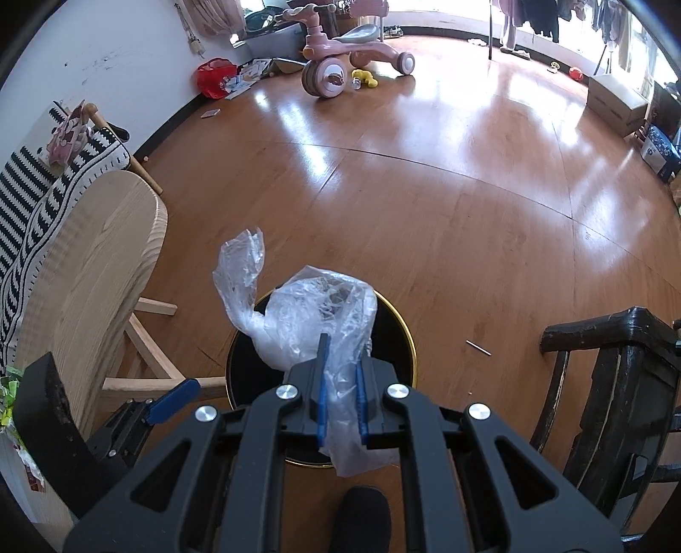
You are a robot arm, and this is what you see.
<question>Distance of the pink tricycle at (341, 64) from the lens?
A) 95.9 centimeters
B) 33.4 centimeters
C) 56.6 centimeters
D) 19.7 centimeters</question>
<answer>A</answer>
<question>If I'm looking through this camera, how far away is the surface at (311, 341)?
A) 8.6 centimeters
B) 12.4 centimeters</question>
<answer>B</answer>
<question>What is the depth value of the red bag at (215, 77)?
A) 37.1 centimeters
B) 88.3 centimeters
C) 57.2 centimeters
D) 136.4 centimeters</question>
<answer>D</answer>
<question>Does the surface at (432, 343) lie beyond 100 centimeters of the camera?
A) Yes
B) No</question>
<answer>B</answer>
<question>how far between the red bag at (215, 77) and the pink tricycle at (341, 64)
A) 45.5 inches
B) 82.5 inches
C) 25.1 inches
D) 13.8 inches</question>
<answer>A</answer>
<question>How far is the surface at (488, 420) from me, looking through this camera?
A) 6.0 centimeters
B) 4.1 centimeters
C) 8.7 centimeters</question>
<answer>A</answer>
